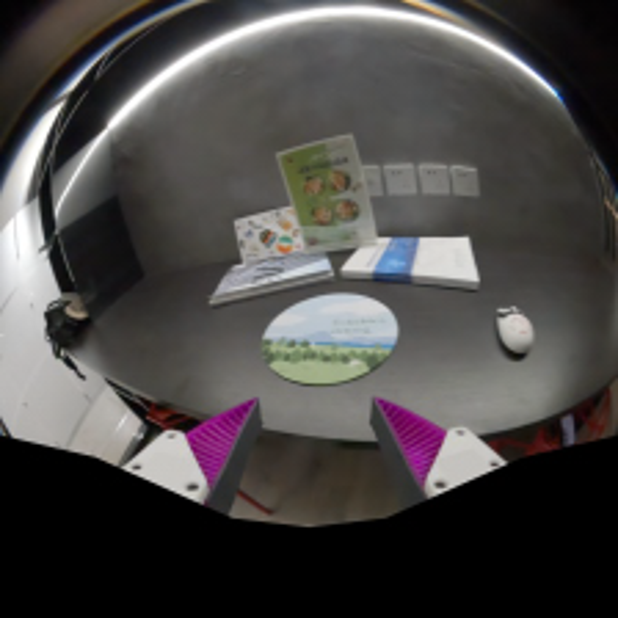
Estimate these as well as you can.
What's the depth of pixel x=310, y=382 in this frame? 298 mm.
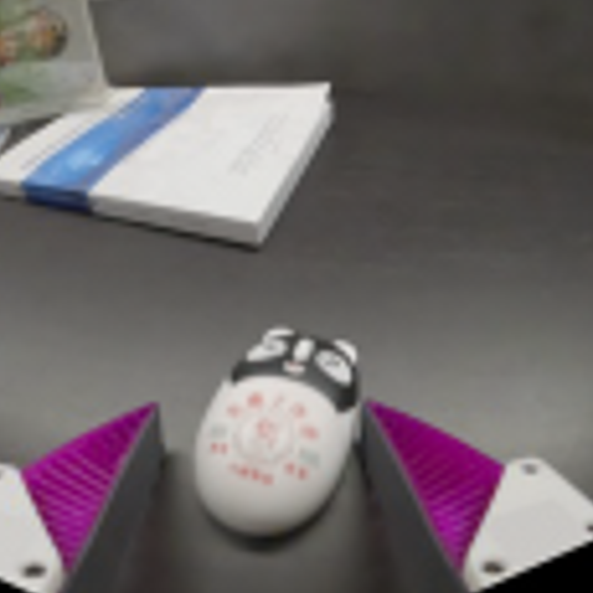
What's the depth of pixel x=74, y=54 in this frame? 411 mm.
